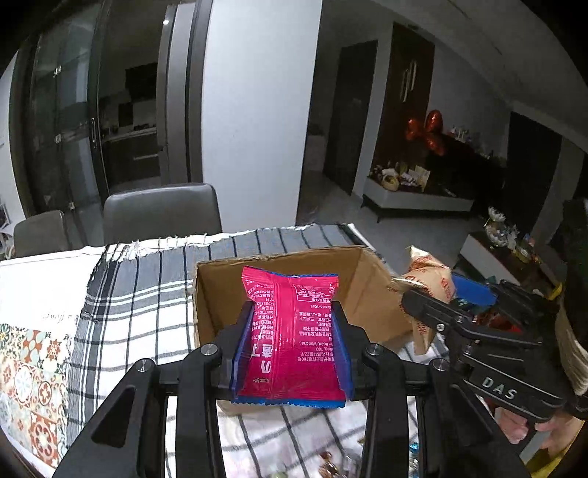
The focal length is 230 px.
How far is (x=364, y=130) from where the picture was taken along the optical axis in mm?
2293

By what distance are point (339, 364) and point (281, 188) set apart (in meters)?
1.36

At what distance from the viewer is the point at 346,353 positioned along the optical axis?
79mm

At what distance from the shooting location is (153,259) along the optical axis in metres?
0.46

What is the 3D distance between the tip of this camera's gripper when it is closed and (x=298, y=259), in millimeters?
157

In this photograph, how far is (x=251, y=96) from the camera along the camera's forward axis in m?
0.97

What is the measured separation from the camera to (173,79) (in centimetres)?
89.3

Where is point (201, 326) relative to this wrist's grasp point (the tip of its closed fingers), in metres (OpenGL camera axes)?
(-0.088, -0.041, -0.072)

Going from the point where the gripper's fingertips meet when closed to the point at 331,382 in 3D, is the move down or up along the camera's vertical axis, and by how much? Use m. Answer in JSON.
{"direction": "down", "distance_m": 0.026}

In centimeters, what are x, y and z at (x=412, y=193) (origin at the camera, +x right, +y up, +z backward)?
(130.8, 61.3, -213.5)

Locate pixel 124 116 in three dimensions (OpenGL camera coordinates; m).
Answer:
(-2.543, 2.043, -2.276)

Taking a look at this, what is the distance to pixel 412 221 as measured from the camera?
243.4 centimetres

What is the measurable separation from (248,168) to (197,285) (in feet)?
3.72

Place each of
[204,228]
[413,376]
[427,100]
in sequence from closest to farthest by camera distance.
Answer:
[413,376] < [204,228] < [427,100]

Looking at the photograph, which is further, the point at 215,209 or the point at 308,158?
the point at 308,158

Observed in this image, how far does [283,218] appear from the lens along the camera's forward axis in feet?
4.98

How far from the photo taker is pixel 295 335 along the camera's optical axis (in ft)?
0.33

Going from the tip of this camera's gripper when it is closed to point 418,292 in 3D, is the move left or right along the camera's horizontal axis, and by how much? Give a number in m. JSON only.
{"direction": "right", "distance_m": 0.084}

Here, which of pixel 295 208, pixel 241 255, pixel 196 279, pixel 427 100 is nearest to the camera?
pixel 196 279

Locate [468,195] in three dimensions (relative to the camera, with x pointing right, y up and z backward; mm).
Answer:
(2716, 841, -2596)

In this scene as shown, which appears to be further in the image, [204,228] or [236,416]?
[204,228]

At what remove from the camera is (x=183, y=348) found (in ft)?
1.00

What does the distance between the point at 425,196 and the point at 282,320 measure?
269.8 cm

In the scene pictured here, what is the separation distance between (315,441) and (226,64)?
1.38 meters

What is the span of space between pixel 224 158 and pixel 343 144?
219.6 cm

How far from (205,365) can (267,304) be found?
5.0 cm

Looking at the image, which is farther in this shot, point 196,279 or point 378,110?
point 378,110
